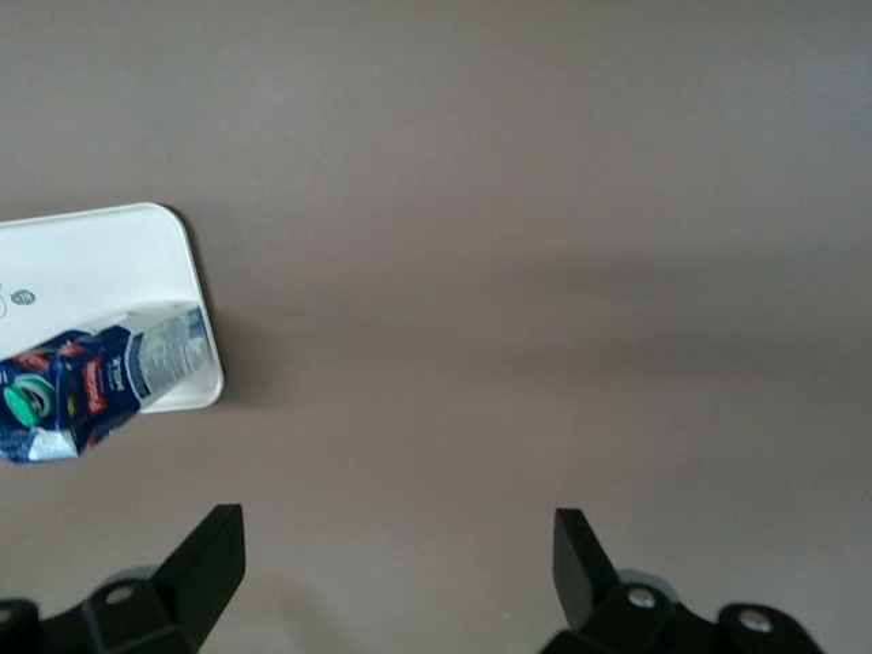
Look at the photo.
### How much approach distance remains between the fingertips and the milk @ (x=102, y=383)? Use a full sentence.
To be level with the milk @ (x=102, y=383), the gripper must still advance 25.5 centimetres.

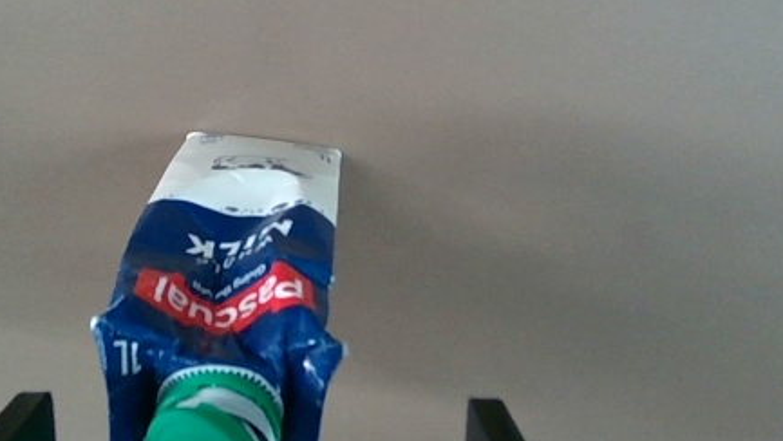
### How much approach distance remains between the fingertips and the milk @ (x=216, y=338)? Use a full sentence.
To be level with the milk @ (x=216, y=338), the gripper must still advance 1.6 centimetres.

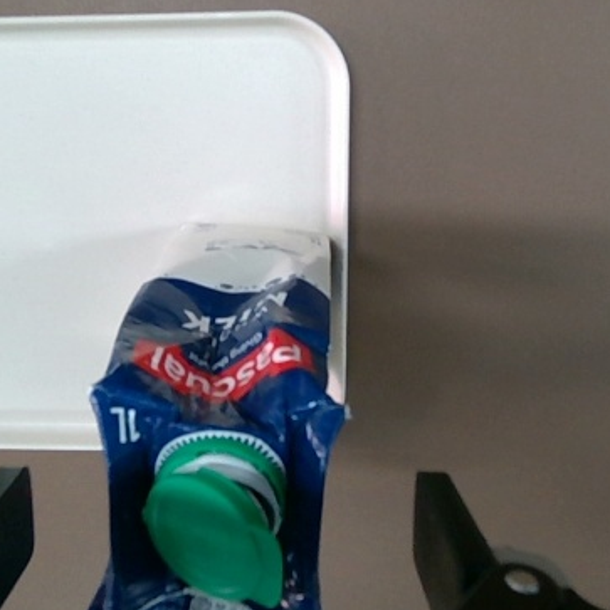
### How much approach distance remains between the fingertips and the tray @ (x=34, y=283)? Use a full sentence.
To be level with the tray @ (x=34, y=283), the gripper must still advance 17.9 centimetres.

